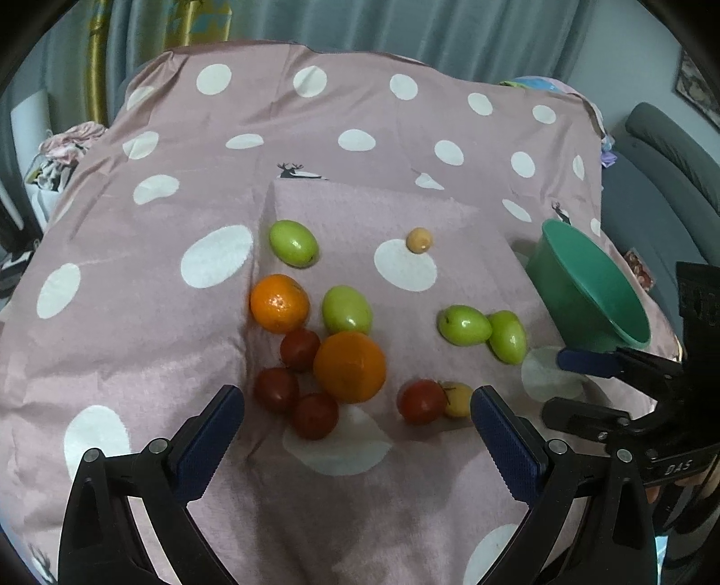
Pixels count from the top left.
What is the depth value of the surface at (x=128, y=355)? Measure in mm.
Around 149 millimetres
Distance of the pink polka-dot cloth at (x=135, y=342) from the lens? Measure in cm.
Around 15.8 centimetres
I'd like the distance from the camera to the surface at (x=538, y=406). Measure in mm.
Around 189 millimetres
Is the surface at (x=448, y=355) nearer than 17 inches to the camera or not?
Yes
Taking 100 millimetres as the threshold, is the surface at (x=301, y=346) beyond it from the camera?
Yes
